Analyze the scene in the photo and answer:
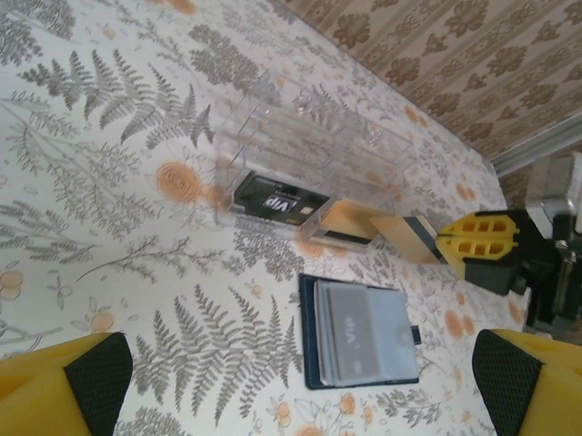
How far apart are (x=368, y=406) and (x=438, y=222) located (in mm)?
340

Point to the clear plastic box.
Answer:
[309, 136]

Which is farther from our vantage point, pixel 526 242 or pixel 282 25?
pixel 282 25

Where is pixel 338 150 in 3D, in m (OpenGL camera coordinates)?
(0.060, 0.092, -0.479)

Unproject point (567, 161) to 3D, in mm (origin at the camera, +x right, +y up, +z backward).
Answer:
(159, 33, -204)

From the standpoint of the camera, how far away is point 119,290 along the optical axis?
24.6cm

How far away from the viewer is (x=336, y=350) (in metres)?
0.328

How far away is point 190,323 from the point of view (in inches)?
10.51

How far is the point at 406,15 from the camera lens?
60.3cm

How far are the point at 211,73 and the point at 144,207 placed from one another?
0.189 m

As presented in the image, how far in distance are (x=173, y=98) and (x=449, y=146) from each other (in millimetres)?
606

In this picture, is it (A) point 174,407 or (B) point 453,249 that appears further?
(B) point 453,249

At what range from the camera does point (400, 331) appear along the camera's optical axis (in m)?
0.391

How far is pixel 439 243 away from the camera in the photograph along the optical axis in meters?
0.302

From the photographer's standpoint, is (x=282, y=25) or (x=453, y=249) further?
(x=282, y=25)

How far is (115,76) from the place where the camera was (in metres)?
0.312

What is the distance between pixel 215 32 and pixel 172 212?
0.253m

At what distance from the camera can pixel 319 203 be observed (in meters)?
0.348
